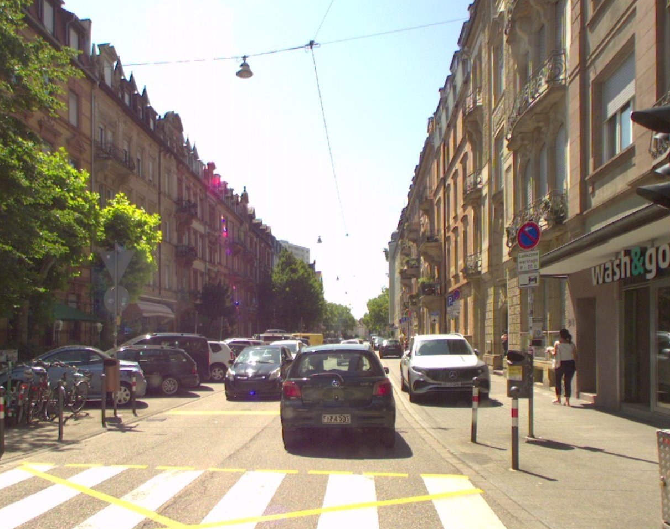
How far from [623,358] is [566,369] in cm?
118

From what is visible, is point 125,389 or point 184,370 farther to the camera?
point 184,370

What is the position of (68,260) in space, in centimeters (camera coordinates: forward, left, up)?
(1801, 952, 21)

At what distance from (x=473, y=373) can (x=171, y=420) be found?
7.10 metres

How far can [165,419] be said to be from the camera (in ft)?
34.1

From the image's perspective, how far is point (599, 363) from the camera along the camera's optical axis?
501 inches

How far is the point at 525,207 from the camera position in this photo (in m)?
19.8

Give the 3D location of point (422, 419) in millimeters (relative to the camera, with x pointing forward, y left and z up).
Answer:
(10388, -1598, -2921)

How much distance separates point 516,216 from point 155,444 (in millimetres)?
15670

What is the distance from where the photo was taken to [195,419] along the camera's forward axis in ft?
34.7

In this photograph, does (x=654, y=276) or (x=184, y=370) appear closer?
(x=654, y=276)

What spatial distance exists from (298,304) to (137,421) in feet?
206

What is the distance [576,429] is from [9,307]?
1236 cm

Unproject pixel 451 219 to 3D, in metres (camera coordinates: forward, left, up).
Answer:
(36.46, -6.97, 2.58)

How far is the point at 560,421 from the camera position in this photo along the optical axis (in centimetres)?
1011

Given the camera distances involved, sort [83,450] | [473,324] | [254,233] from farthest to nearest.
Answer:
[254,233] → [473,324] → [83,450]

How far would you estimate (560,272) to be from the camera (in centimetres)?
1408

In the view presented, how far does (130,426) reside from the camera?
9.59 metres

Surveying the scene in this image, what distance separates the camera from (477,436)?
8.36 m

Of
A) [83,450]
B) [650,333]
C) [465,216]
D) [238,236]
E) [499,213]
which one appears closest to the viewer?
[83,450]

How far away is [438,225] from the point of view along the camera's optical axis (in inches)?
1640

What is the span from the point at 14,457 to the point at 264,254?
72.7 m
